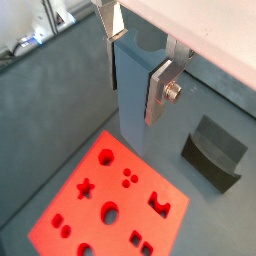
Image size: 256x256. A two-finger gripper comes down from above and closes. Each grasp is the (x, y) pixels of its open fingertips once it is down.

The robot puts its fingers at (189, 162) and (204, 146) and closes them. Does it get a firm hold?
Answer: Yes

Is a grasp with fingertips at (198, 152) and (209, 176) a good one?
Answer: No

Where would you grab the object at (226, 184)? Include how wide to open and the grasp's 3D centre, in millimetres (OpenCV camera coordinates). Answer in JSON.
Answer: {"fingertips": [[204, 179], [216, 160]], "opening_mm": 54, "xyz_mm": [201, 72, 366]}

